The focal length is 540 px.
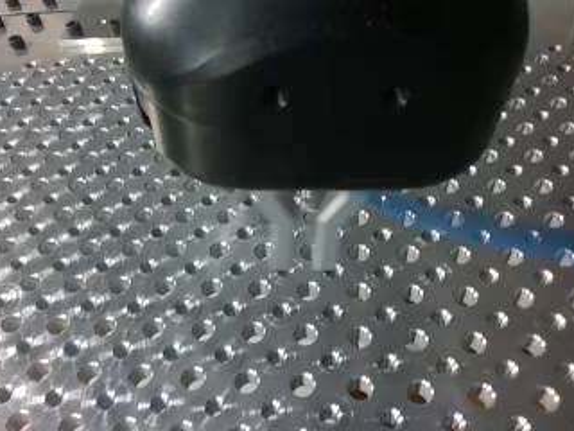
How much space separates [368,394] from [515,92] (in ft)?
0.609

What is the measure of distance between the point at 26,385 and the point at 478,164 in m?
0.216

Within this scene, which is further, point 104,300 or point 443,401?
point 104,300

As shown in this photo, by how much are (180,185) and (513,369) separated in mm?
165

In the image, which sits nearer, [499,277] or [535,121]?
[499,277]

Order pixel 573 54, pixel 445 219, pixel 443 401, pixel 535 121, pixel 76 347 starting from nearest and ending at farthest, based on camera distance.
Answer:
pixel 443 401, pixel 76 347, pixel 445 219, pixel 535 121, pixel 573 54

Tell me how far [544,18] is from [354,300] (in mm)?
232

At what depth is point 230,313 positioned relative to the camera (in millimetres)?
218

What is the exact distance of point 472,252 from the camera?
0.749 ft

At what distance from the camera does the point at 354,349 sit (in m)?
0.203

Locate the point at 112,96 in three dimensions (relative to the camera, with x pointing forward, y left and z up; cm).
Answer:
(32.2, 10.4, 7.1)

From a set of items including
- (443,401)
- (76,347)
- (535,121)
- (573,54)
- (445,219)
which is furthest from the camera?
(573,54)

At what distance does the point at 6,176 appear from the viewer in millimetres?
281

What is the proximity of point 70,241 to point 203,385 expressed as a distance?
3.91 inches

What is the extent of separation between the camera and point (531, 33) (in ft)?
1.087

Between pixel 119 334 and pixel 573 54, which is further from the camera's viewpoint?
pixel 573 54

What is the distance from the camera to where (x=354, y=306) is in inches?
8.47

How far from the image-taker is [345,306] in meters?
0.215

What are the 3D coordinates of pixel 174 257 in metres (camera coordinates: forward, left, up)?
(0.237, 0.049, -0.019)

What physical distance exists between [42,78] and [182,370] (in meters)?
0.231

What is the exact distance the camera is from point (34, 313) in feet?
0.731

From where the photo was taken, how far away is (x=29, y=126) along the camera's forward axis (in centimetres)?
30.8

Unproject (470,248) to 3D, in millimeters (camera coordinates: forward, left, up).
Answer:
(230, -76, -14)
